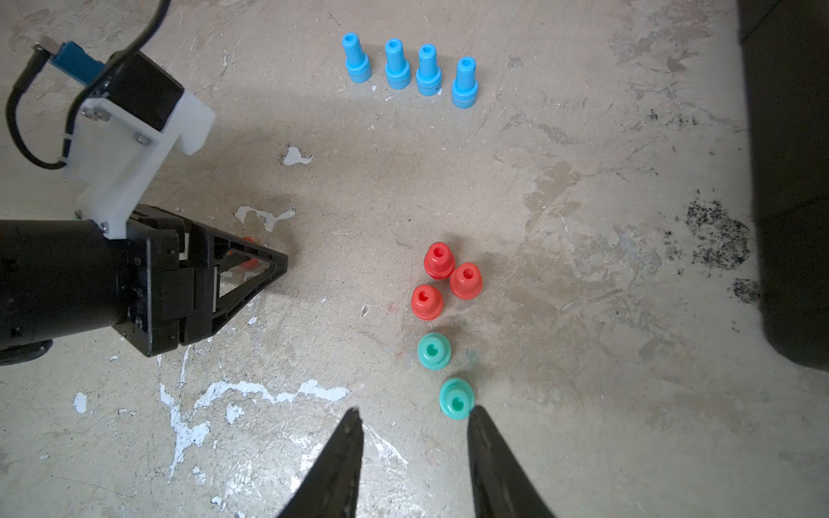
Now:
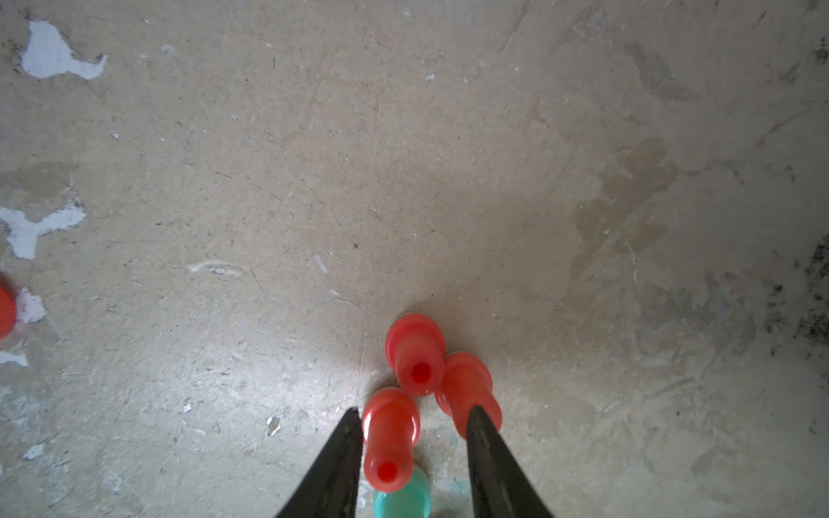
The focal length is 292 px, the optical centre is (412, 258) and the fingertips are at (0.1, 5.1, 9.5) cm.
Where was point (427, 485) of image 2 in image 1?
[451, 352]
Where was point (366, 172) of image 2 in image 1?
[414, 188]
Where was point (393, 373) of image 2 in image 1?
[428, 279]
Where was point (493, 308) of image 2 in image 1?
[482, 248]
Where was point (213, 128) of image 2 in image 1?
[350, 176]
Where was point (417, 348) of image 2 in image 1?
[441, 263]
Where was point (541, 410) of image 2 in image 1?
[518, 307]
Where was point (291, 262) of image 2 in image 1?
[379, 228]
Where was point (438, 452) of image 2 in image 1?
[456, 330]
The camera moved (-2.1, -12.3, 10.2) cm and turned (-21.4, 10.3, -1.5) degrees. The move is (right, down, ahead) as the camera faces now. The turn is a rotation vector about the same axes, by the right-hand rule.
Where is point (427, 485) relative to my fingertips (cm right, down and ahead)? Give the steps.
Match in image 1: (451, 352)
Lens distortion: small
With the camera's turn undone = (451, 352) rotated by (21.4, -10.3, 1.5) degrees = (396, 240)
Shift in y = 240 - 485 = -245 px
Pixels from centre = 240 - 258 = -18 px
Depth = (focal length × move down - pixels from centre × move ahead) / shift = (292 × (-12.3) - (-18) × 10.2) / (-245) = (-3591.6 - (-183.6)) / (-245) = -3408 / (-245) = 13.9 cm
Right of the camera ≈ 0.7 cm
Down from the camera ≈ 10.1 cm
From the fingertips = (right, down, depth) - fingertips = (0.7, 10.1, 13.9) - (0.1, 5.1, 9.5) = (0.6, 5.0, 4.4) cm
Between the fingers? no
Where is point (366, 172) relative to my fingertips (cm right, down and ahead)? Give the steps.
Match in image 1: (414, 188)
Lens distortion: small
With the camera's turn undone = (414, 188) rotated by (21.4, -10.3, 1.5) degrees = (360, 51)
Shift in y = 51 - 172 = -121 px
Pixels from centre = 51 - 258 = -207 px
Depth = (focal length × move down - pixels from centre × move ahead) / shift = (292 × (-12.3) - (-207) × 10.2) / (-121) = (-3591.6 - (-2111.4)) / (-121) = -1480.2 / (-121) = 12.2 cm
Right of the camera ≈ -1.9 cm
Down from the camera ≈ -3.3 cm
From the fingertips = (right, down, depth) - fingertips = (-1.9, -3.3, 12.2) - (0.1, 5.1, 9.5) = (-2.0, -8.4, 2.7) cm
Between the fingers? no
